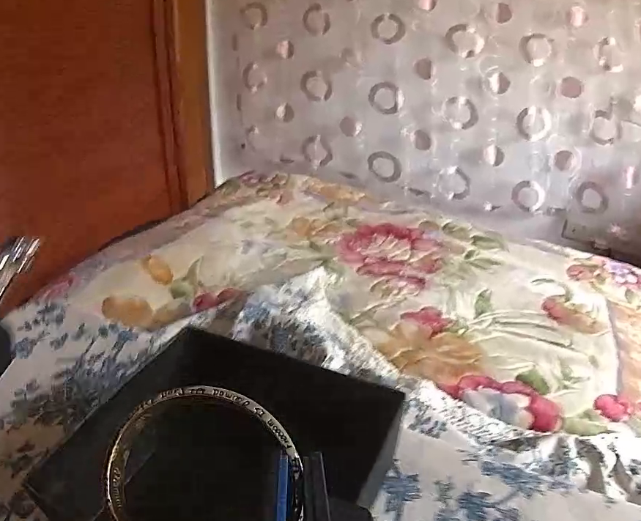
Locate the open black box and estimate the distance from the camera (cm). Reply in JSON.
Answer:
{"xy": [223, 439], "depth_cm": 22.7}

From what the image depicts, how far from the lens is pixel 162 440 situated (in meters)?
0.222

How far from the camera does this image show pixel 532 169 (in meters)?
1.774

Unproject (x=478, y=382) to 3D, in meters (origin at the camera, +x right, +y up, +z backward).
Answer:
(0.255, -0.186, -0.674)

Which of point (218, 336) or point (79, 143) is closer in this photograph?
point (218, 336)

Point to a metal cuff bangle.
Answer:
(180, 403)

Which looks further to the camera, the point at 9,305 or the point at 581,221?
the point at 581,221

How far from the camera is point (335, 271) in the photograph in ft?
3.313

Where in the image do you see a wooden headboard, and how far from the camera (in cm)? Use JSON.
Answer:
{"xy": [4, 80], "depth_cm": 72.4}

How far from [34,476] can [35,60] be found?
0.983 metres

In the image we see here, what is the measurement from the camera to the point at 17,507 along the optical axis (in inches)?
7.16

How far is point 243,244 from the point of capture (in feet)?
3.554

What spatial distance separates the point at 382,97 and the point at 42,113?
1.438 m

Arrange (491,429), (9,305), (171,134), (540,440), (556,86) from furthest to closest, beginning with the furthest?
(556,86)
(171,134)
(9,305)
(491,429)
(540,440)

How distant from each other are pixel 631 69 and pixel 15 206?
2.104 meters

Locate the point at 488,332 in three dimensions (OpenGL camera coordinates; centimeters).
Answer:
(32.1, -12.6, -81.4)

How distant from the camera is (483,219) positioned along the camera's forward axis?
196.3 centimetres

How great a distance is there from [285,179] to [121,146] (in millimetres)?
514

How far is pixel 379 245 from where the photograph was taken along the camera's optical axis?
1.139m

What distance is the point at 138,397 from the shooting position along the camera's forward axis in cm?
20.7
